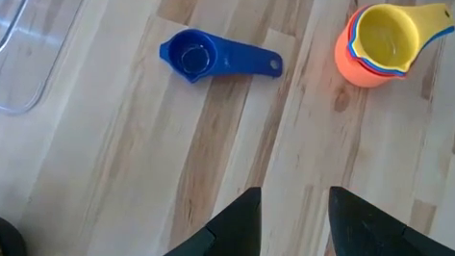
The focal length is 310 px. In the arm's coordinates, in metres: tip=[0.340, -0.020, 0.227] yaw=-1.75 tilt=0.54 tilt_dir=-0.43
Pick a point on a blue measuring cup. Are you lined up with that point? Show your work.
Blue measuring cup: at (201, 54)
Spot straight below the gripper: (247, 203)
Offset right in the picture ≈ -0.055 m
Offset up in the picture ≈ 0.163 m
Picture right, in the arm's axes = (cos(yaw), sin(yaw)) = (cos(-1.75), sin(-1.75)) = (-0.178, -0.984)
Picture up, in the arm's axes = (-sin(yaw), cos(yaw)) = (0.984, -0.178)
Move = offset right × picture right + offset up × picture up = -0.055 × (-0.178, -0.984) + 0.163 × (0.984, -0.178) = (0.170, 0.025) m
Goal = tip + move = (0.340, -0.020) + (0.170, 0.025) = (0.510, 0.005) m
Distance to move = √(0.170² + 0.025²) = 0.172 m
Lined up (within 0.02 m)? 0.172 ≥ 0.02, so no
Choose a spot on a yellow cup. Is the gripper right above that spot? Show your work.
Yellow cup: at (393, 29)
Spot straight below the gripper: (247, 203)
Offset right in the picture ≈ 0.150 m
Offset up in the picture ≈ 0.185 m
Picture right, in the arm's axes = (cos(yaw), sin(yaw)) = (cos(-1.75), sin(-1.75)) = (-0.178, -0.984)
Picture up, in the arm's axes = (-sin(yaw), cos(yaw)) = (0.984, -0.178)
Move = offset right × picture right + offset up × picture up = 0.150 × (-0.178, -0.984) + 0.185 × (0.984, -0.178) = (0.155, -0.181) m
Goal = tip + move = (0.340, -0.020) + (0.155, -0.181) = (0.495, -0.201) m
Distance to move = √(0.155² + (-0.181)²) = 0.238 m
Lined up (within 0.02 m)? 0.238 ≥ 0.02, so no
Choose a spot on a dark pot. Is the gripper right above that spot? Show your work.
Dark pot: at (4, 231)
Spot straight below the gripper: (247, 203)
Offset right in the picture ≈ -0.210 m
Offset up in the picture ≈ -0.025 m
Picture right, in the arm's axes = (cos(yaw), sin(yaw)) = (cos(-1.75), sin(-1.75)) = (-0.178, -0.984)
Picture up, in the arm's axes = (-sin(yaw), cos(yaw)) = (0.984, -0.178)
Move = offset right × picture right + offset up × picture up = -0.210 × (-0.178, -0.984) + (-0.025) × (0.984, -0.178) = (0.013, 0.211) m
Goal = tip + move = (0.340, -0.020) + (0.013, 0.211) = (0.353, 0.191) m
Distance to move = √(0.013² + 0.211²) = 0.211 m
Lined up (within 0.02 m)? 0.211 ≥ 0.02, so no
